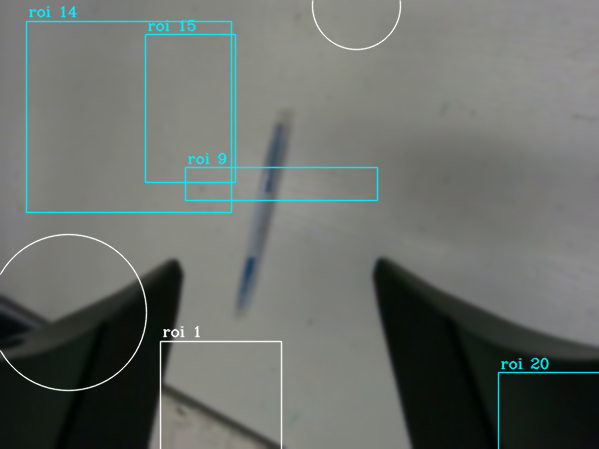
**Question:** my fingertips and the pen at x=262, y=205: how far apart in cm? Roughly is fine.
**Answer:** 12

